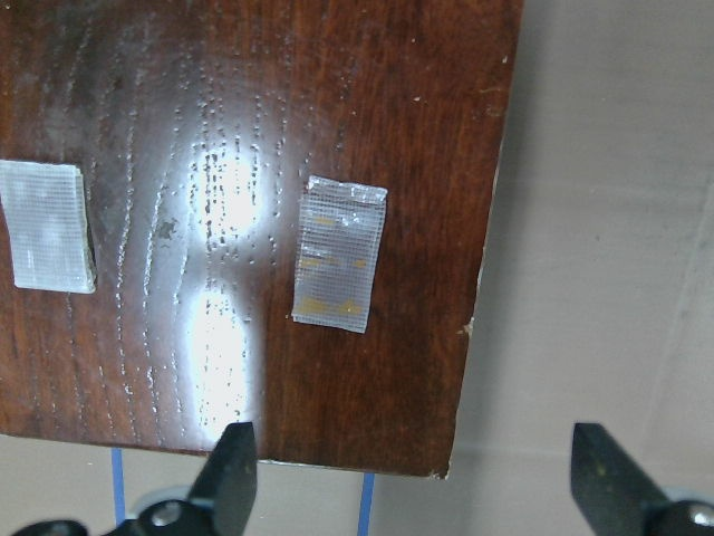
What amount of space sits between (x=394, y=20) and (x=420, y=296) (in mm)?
106

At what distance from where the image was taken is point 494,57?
188mm

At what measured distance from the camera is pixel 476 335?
1.444 feet

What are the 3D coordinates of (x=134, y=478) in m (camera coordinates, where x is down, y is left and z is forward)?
(0.203, 0.219, 0.495)

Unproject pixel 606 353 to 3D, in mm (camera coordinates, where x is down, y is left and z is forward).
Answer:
(73, -208, 439)

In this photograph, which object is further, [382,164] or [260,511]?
[260,511]

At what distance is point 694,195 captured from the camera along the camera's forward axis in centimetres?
39.8

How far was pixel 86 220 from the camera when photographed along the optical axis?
0.210 m

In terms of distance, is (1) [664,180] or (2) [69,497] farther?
(2) [69,497]

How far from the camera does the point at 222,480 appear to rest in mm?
117

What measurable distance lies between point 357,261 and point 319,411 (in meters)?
0.072

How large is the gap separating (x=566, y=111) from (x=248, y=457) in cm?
35.0

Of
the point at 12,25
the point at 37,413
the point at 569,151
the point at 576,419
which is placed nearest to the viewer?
the point at 12,25

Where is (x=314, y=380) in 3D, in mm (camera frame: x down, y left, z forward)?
(50, 21, 226)

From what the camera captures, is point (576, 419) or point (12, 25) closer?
point (12, 25)

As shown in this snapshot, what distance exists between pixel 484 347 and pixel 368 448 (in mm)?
233

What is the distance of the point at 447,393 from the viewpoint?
0.225 m

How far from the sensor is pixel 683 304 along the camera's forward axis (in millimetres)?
424

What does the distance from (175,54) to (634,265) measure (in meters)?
0.373

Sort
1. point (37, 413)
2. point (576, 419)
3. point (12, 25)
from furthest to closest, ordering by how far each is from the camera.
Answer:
point (576, 419) → point (37, 413) → point (12, 25)

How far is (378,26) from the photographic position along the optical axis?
0.188m

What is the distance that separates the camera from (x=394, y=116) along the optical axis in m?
0.195

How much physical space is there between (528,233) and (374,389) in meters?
0.241
